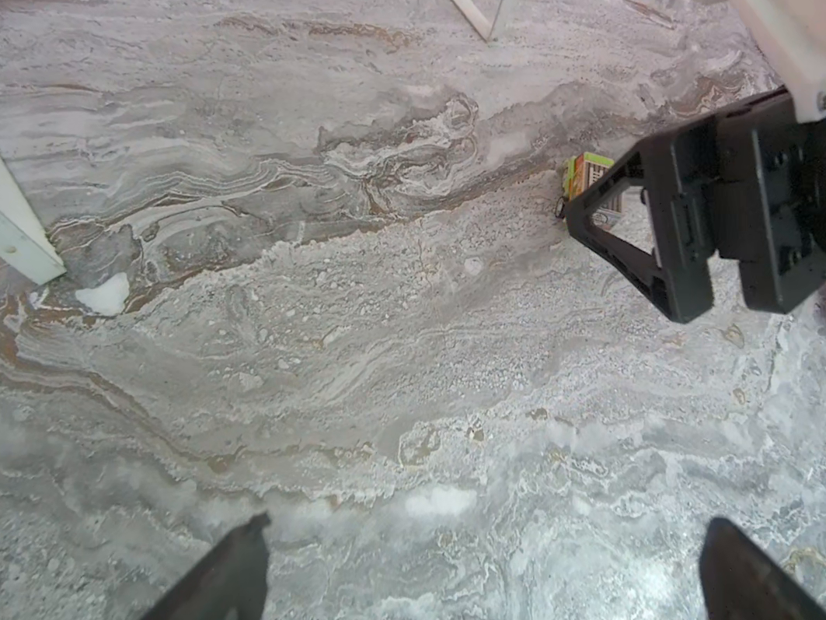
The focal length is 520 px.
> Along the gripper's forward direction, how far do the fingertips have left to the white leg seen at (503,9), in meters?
I'd say 0.309 meters.
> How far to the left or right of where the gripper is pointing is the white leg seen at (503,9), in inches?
0.5 inches to the right, more or less.
